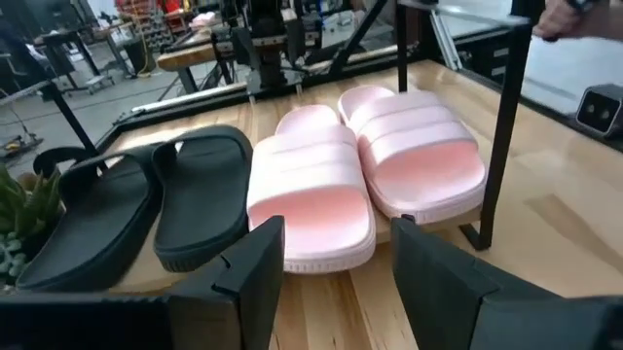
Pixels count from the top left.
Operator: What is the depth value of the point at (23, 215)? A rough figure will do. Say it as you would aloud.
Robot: thirty-one centimetres
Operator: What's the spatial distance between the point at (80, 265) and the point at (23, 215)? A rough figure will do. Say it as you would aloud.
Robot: fourteen centimetres
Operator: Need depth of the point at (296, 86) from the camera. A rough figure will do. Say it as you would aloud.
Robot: seventy-one centimetres
